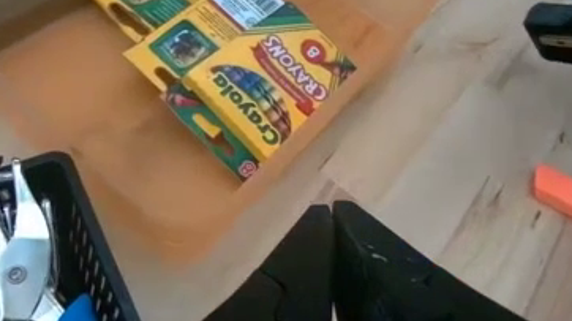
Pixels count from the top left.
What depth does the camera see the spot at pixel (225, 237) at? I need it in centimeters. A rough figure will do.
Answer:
27 centimeters
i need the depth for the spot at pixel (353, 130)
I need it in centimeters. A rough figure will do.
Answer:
32 centimeters
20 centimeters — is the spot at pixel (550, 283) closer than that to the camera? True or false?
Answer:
false
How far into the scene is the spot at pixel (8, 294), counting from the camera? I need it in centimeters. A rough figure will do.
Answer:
18 centimeters
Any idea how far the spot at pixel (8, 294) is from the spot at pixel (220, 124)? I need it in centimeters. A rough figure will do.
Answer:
14 centimeters
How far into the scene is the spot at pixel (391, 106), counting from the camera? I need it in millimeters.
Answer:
340 millimeters
